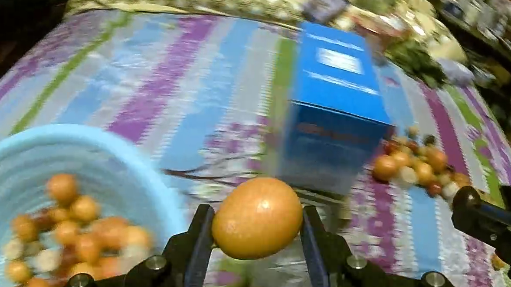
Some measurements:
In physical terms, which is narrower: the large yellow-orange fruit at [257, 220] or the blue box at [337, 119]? the large yellow-orange fruit
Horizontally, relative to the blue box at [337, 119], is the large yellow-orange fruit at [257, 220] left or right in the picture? left
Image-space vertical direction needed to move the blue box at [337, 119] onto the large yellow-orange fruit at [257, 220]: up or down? down
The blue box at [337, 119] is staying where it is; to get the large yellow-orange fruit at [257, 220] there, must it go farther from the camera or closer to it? farther
